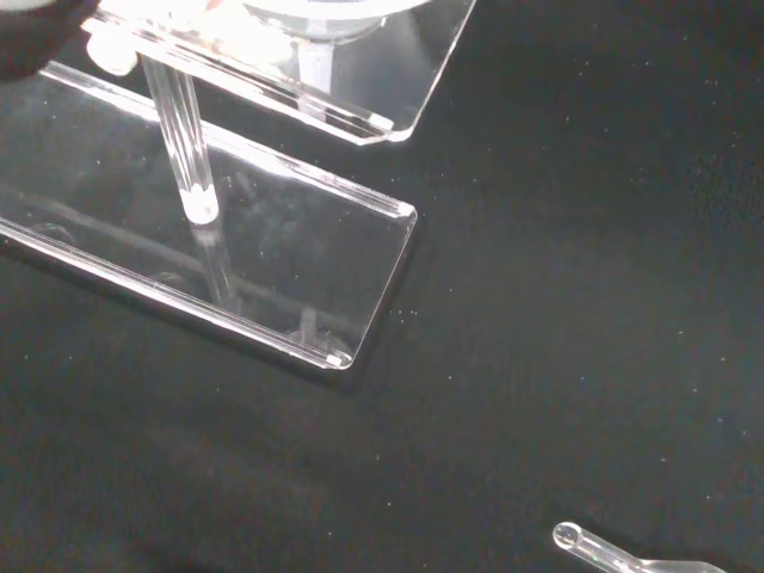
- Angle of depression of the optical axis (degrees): 66
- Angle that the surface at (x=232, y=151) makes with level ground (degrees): 0
